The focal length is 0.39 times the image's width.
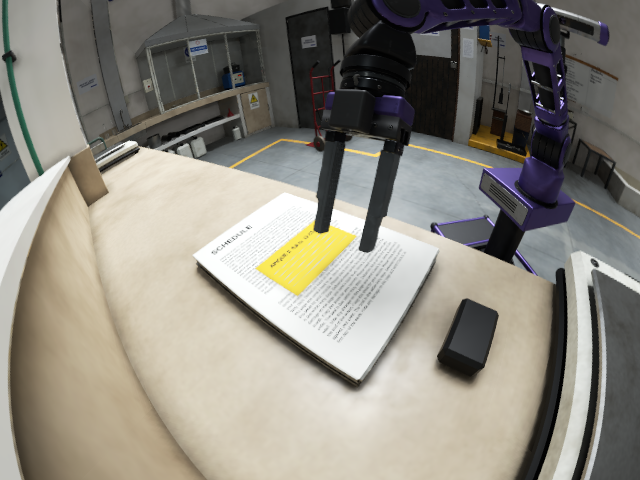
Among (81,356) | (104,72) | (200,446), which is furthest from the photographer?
(104,72)

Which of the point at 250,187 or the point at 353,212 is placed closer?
the point at 353,212

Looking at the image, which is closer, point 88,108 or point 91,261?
point 91,261

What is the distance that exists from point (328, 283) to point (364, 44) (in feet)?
0.835

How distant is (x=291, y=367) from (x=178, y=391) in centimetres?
13.6

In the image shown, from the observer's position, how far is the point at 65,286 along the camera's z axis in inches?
6.92

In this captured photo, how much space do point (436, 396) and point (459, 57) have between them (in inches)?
160.31

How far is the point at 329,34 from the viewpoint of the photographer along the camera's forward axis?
2826 millimetres

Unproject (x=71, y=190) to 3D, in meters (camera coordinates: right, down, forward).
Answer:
(-0.736, -0.147, 0.464)

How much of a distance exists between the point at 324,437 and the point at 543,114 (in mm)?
717

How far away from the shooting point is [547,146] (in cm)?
41.5

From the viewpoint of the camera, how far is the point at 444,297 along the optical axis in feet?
0.930

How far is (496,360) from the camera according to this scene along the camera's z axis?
0.675 feet

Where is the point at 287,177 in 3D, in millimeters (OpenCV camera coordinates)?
(-361, -694, 2690)

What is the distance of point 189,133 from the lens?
3.363m

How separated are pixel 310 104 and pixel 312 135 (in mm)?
609

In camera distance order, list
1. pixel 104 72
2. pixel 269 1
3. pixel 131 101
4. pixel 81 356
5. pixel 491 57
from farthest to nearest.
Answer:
pixel 269 1, pixel 491 57, pixel 131 101, pixel 104 72, pixel 81 356

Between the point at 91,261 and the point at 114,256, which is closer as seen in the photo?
the point at 91,261

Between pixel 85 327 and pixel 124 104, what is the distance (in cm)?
441.5

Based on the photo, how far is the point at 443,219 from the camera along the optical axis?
6.176ft

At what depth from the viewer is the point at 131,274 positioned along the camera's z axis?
363mm

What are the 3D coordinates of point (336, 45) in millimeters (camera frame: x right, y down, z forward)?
(244, -2880, 2900)

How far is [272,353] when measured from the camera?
25.1 centimetres
